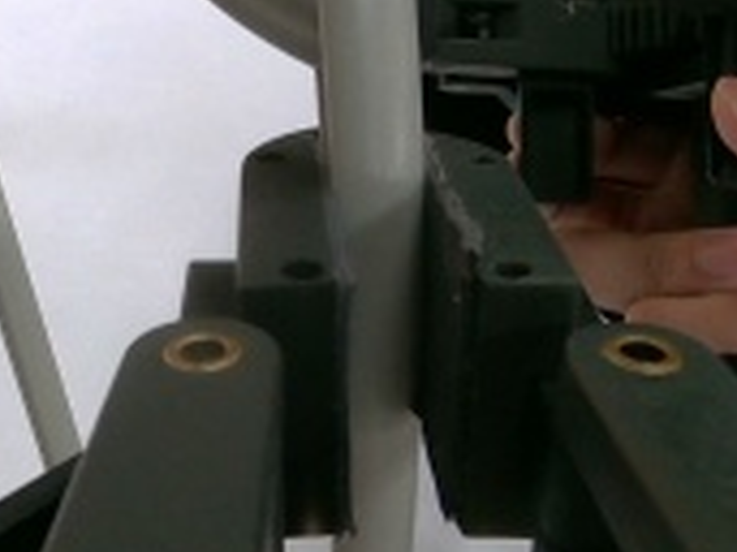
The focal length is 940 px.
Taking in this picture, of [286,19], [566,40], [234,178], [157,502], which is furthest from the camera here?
[234,178]

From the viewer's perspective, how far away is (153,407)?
0.234 feet

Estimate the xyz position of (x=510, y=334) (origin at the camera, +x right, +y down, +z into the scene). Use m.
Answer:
(0.013, 0.005, 0.085)

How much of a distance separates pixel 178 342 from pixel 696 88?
0.170 m

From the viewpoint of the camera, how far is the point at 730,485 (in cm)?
6.5

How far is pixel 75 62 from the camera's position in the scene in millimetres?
420

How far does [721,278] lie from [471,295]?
146 mm

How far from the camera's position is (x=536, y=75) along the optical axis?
8.55 inches

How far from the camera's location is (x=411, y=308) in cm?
10.3

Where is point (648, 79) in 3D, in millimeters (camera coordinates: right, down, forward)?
(64, -45, 221)

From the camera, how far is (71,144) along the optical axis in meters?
0.381

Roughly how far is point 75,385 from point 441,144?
0.716 ft

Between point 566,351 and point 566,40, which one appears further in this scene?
point 566,40

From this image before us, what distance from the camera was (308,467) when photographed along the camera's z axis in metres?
0.089

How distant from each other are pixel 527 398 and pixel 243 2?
59 mm

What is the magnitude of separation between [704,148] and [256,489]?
0.606 feet

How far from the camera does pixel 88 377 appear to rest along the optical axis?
1.001 ft

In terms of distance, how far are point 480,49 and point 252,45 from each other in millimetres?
338

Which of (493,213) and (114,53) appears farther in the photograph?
(114,53)

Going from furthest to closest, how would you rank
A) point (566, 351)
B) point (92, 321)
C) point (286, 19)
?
point (92, 321), point (286, 19), point (566, 351)

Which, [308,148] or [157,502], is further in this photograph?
[308,148]

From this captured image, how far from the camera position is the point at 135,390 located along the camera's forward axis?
7.3 centimetres

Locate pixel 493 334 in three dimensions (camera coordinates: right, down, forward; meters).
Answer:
(0.011, 0.005, 0.085)
